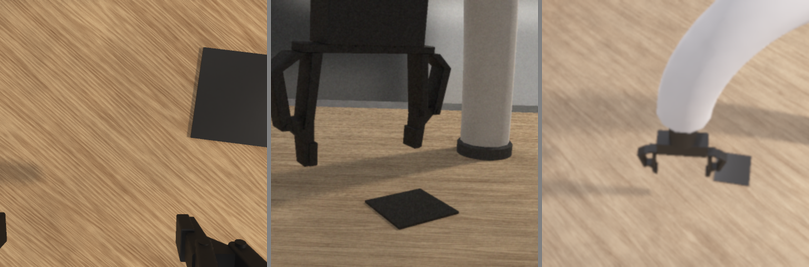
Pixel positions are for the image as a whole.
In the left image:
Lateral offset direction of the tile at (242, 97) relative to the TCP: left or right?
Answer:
right
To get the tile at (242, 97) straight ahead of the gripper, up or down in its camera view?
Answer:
up
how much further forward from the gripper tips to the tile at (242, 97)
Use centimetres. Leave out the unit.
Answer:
9.9
